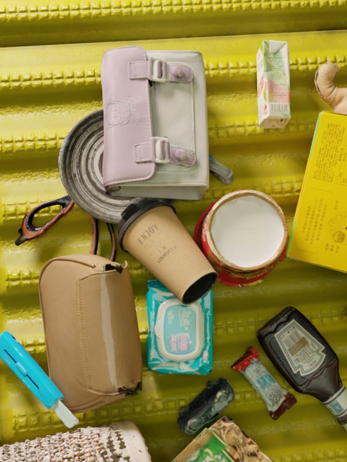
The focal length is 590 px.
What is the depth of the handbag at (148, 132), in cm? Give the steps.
Edges: (156, 50), (156, 198)
Real span parallel to the image plane ≈ 20.6 cm
Span in the image = 198 − 50 = 148 px
Depth = focal length × real span / span in the image = 590 × 20.6 / 148 = 82.1 cm
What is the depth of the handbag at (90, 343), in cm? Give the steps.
Edges: (79, 254), (99, 407)
Real span parallel to the image plane ≈ 20.3 cm
Span in the image = √((99 − 79)² + (407 − 254)²) = 154 px
Depth = focal length × real span / span in the image = 590 × 20.3 / 154 = 77.8 cm
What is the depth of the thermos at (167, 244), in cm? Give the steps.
Edges: (134, 203), (194, 301)
Real span parallel to the image plane ≈ 15.7 cm
Span in the image = √((194 − 134)² + (301 − 203)²) = 115 px
Depth = focal length × real span / span in the image = 590 × 15.7 / 115 = 80.5 cm
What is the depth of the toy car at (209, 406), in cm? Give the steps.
Edges: (181, 429), (229, 382)
Real span parallel to the image plane ≈ 9.3 cm
Span in the image = √((229 − 181)² + (429 − 382)²) = 67 px
Depth = focal length × real span / span in the image = 590 × 9.3 / 67 = 81.9 cm
